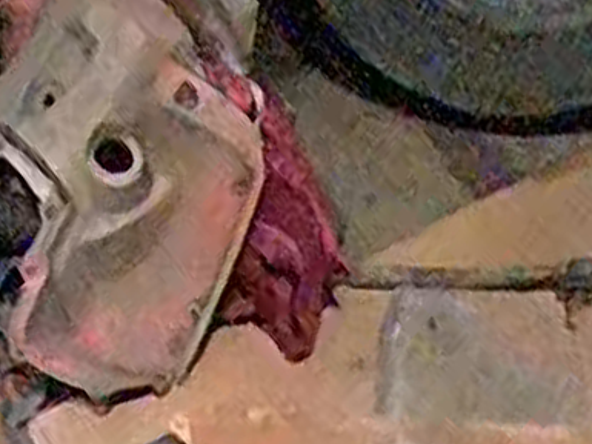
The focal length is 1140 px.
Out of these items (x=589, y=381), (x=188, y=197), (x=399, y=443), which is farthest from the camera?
(x=589, y=381)

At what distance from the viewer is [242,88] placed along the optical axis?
3.438ft

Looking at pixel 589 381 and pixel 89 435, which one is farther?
pixel 589 381

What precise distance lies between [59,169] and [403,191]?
40.7cm

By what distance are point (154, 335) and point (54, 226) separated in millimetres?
128

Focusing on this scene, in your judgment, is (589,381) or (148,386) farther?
(589,381)

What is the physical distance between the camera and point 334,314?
3.458 ft

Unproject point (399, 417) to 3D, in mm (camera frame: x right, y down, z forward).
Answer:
(78, 149, 870)

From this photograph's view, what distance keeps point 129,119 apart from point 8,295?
17.7cm

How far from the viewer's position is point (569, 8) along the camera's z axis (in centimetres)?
132.2

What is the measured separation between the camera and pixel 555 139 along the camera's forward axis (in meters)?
1.319

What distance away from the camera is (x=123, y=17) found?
944mm

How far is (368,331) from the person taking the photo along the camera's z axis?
1055 millimetres

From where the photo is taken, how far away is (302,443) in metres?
0.851

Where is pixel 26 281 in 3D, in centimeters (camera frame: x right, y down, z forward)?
(-21.8, 4.8, 90.7)

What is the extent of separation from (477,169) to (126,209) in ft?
1.523

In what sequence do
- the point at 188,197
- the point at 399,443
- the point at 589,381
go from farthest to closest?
the point at 589,381, the point at 188,197, the point at 399,443

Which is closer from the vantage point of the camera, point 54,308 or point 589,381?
point 54,308

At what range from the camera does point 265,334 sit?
1.035 metres

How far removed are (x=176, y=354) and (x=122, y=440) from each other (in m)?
0.086

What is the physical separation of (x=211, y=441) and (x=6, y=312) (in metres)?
0.197

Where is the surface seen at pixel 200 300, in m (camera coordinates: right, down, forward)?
(-0.080, 0.066, 0.954)

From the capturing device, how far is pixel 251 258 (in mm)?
982
